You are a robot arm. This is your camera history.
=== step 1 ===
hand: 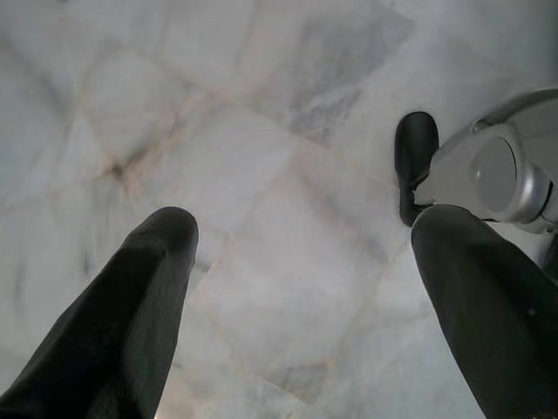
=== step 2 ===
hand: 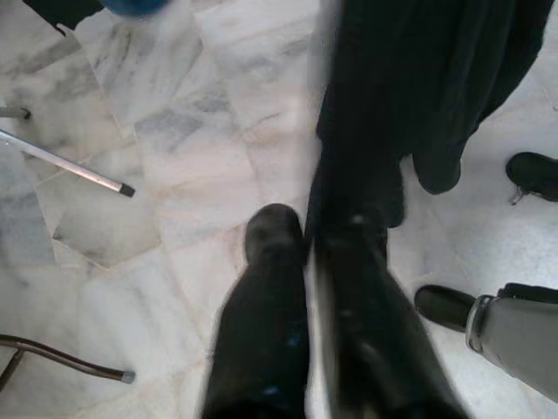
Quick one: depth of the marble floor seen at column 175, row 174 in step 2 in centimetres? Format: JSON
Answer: {"answer_cm": 82.8}
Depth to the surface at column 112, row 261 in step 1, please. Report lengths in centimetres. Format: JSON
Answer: {"answer_cm": 7.2}
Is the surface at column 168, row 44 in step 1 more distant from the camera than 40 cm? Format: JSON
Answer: {"answer": true}
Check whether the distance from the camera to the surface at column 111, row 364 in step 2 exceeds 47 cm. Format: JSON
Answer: {"answer": true}
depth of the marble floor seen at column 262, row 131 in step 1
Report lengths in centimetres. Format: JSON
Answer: {"answer_cm": 61.2}
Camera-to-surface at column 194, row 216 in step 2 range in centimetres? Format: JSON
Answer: {"answer_cm": 79.9}
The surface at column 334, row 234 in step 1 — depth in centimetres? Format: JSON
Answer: {"answer_cm": 62.3}
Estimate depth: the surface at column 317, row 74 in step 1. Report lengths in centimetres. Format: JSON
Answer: {"answer_cm": 58.6}
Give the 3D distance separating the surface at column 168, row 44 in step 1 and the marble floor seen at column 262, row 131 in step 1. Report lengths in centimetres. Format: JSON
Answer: {"answer_cm": 22.6}
